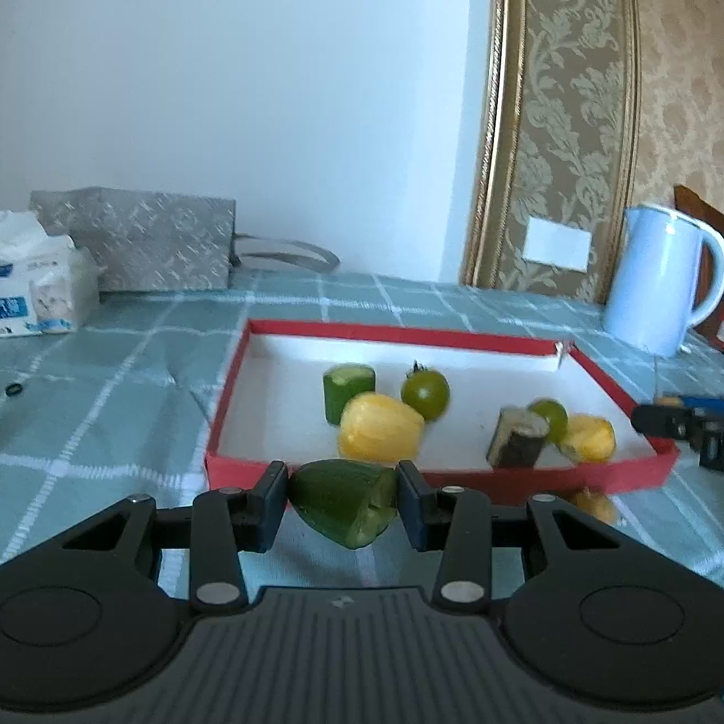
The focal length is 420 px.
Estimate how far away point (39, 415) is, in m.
0.24
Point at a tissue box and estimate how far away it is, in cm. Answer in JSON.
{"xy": [40, 295], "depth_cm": 33.3}
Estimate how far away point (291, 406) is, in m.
0.29
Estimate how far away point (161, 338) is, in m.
0.37
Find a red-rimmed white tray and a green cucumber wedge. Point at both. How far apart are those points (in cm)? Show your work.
Red-rimmed white tray: pixel (269, 416), depth ≈ 28.0 cm
Green cucumber wedge: pixel (346, 499), depth ≈ 12.5 cm
Gap in the image plane ≈ 5.1 cm
Depth gap = 28.0 − 12.5 = 15.5 cm
Distance = √(gap in the image plane² + depth gap²) = √(5.1² + 15.5²) = 16.3 cm
